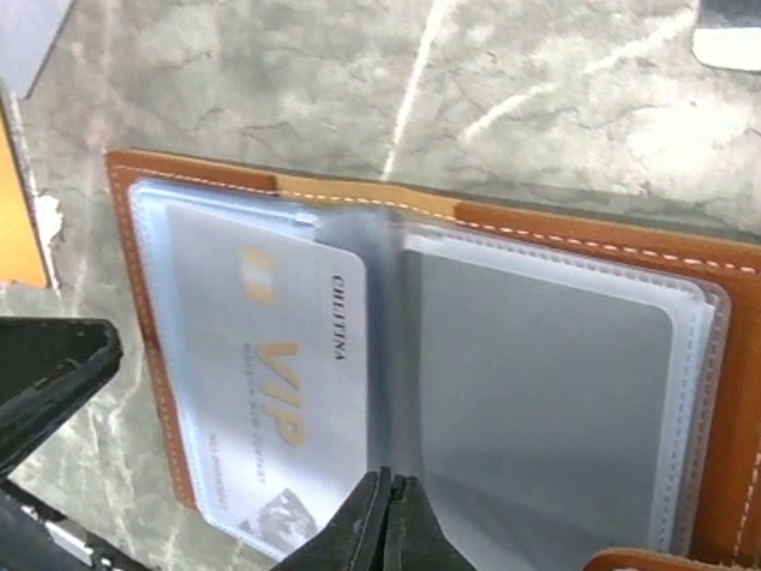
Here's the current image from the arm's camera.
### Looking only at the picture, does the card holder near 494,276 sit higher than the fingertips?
yes

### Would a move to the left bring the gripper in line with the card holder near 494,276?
no

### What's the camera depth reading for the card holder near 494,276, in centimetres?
12.6 cm

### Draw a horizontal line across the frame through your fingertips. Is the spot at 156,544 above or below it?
below

